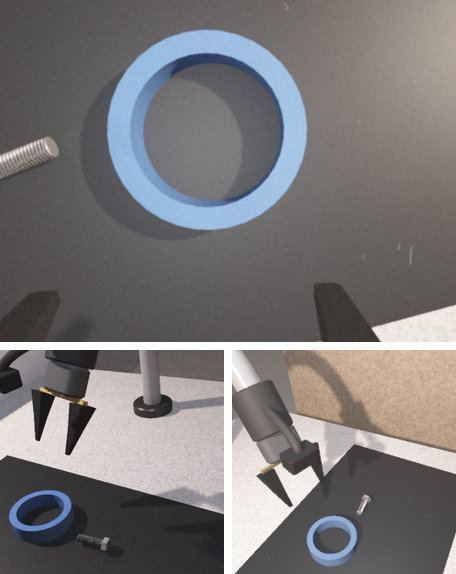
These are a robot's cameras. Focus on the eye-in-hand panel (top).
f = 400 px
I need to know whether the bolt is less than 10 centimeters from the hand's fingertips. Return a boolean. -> False
